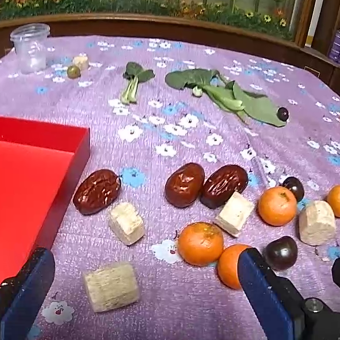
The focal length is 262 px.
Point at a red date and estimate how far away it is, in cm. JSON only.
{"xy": [97, 191], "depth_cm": 20.8}
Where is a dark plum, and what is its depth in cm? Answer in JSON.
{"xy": [280, 253], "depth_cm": 17.8}
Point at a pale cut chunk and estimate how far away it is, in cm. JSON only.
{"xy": [110, 285], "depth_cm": 14.5}
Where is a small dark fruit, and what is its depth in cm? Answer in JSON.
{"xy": [282, 113], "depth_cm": 37.4}
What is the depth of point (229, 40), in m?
1.19
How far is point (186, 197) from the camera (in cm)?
21.4
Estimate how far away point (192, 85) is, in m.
0.41
